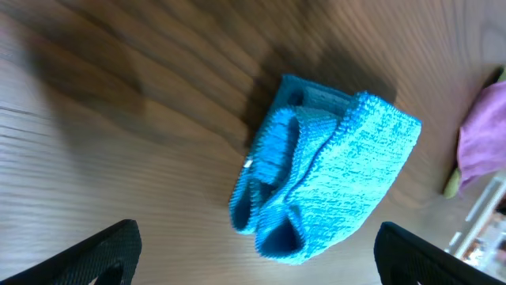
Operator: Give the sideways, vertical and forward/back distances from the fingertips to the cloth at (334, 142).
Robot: 4.6cm right; 0.8cm up; 6.1cm forward
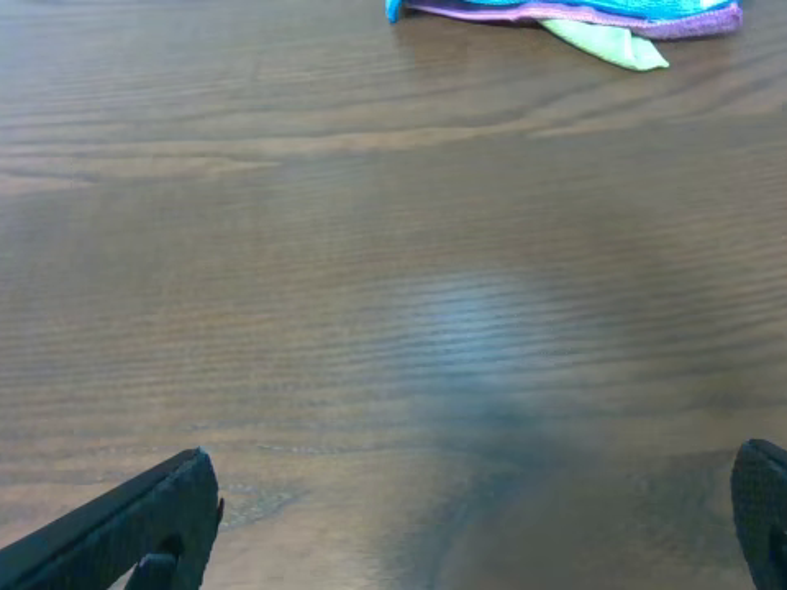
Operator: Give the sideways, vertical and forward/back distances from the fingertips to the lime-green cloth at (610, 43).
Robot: 8.7cm right; 7.6cm up; 28.1cm forward
